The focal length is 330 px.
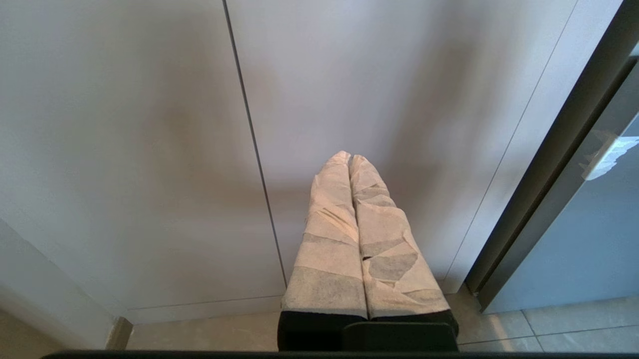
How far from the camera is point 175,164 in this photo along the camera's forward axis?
55.6 centimetres

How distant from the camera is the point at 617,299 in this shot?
103.0cm

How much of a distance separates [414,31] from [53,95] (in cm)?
49.7

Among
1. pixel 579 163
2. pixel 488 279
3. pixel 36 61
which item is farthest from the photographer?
pixel 488 279

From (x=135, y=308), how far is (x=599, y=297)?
1.407 m

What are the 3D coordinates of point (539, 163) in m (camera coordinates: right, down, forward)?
(0.454, -0.041, 0.672)

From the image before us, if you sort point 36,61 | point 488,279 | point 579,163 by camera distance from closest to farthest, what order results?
point 36,61 < point 579,163 < point 488,279

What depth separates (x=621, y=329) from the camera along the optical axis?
3.176ft

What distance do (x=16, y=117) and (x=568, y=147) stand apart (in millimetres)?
906

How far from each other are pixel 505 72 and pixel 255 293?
0.808m

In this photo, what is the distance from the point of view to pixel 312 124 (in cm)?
52.9

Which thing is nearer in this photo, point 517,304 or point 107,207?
point 107,207

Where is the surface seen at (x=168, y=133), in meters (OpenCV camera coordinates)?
(-0.235, -0.078, 0.507)

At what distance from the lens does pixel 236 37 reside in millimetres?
416

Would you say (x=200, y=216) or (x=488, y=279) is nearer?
(x=200, y=216)

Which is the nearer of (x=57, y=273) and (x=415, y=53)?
(x=415, y=53)

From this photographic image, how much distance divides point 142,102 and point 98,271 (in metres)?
0.513

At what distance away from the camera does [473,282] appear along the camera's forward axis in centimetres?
101.7

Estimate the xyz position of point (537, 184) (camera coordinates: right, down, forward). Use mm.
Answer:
(465, 2, 696)

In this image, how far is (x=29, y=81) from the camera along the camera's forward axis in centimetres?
42.7

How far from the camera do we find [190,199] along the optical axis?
0.620 m

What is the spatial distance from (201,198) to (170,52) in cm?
28.4

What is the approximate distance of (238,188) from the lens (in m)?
0.616
